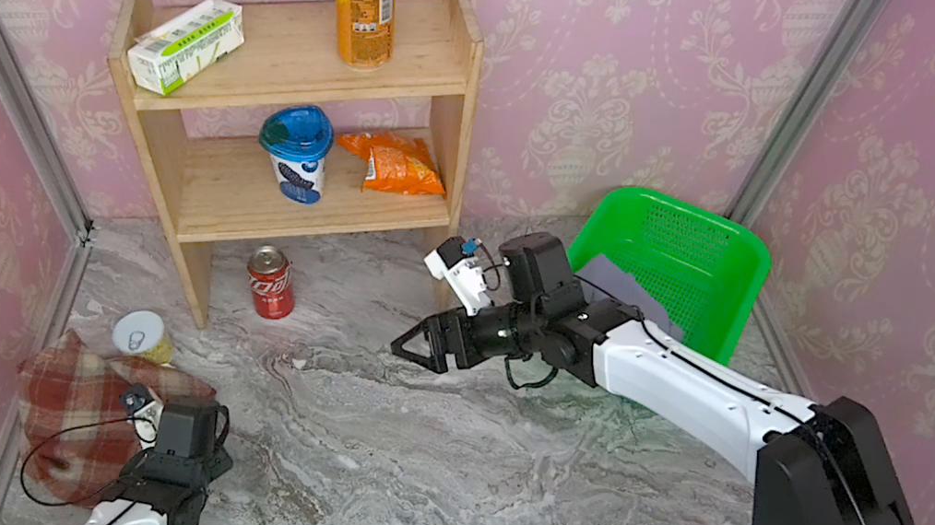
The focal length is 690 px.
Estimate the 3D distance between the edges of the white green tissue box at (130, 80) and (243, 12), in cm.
15.3
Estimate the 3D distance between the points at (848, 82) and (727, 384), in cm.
70.9
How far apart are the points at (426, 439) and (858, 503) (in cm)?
54.6
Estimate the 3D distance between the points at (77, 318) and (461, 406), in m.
0.625
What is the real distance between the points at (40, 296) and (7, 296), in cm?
10.3
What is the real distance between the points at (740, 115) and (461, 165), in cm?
54.1
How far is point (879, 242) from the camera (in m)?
0.932
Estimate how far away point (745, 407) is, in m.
0.517
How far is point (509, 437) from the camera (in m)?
0.966
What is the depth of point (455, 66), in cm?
79.5
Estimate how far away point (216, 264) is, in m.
1.171
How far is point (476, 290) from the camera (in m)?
0.790
